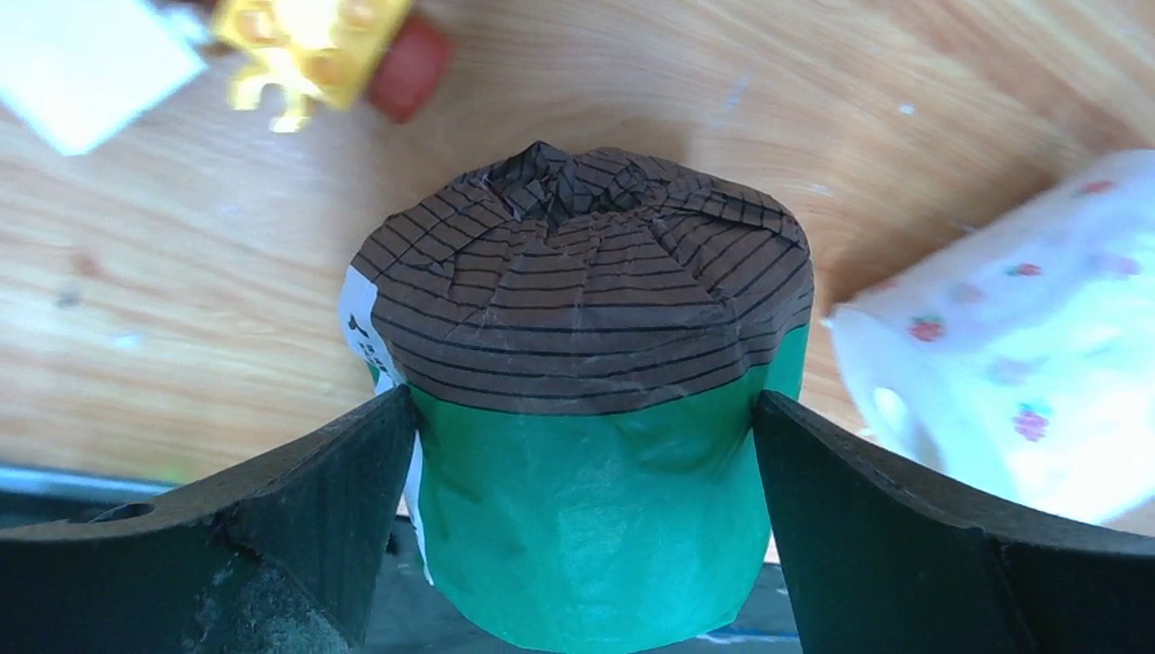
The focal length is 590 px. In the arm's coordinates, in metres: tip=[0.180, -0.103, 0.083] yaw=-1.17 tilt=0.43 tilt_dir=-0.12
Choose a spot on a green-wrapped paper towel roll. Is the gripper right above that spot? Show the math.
Green-wrapped paper towel roll: pixel (579, 299)
Where the gripper would land: (582, 401)
Error right in the picture ≈ -0.004 m
Error up in the picture ≈ 0.036 m
Picture right, in the arm's axes = (cos(yaw), sin(yaw)) = (cos(-1.17), sin(-1.17)) = (0.390, -0.921)
Picture up, in the arm's axes = (-sin(yaw), cos(yaw)) = (0.921, 0.390)
Move = error right * picture right + error up * picture up = -0.004 * (0.390, -0.921) + 0.036 * (0.921, 0.390) = (0.032, 0.018) m
Goal = tip + move = (0.180, -0.103) + (0.032, 0.018) = (0.212, -0.085) m
Length of the move = sqrt(0.032^2 + 0.018^2) = 0.037 m
Lined up (within 0.02 m)? 0.037 >= 0.02, so no
